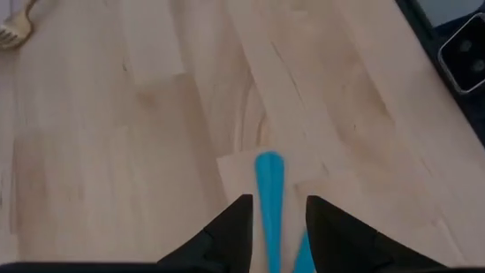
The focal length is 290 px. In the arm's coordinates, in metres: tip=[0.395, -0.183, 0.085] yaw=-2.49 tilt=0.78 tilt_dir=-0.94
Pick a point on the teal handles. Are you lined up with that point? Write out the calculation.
Teal handles: pixel (273, 212)
Where the gripper would land if lowered straight down: (273, 242)
Offset right in the image ≈ 0.000 m
Offset up in the image ≈ 0.019 m
Image right, in the arm's axes = (cos(yaw), sin(yaw)) = (cos(-2.49), sin(-2.49)) = (-0.795, -0.606)
Image up, in the arm's axes = (-sin(yaw), cos(yaw)) = (0.606, -0.795)
Move = offset right × image right + offset up × image up = 0.000 × (-0.795, -0.606) + 0.019 × (0.606, -0.795) = (0.012, -0.015) m
Target = tip + move = (0.395, -0.183) + (0.012, -0.015) = (0.407, -0.198) m
Length of the move = √(0.012² + (-0.015)²) = 0.019 m
Lined up (within 0.02 m)? 0.019 < 0.02, so yes
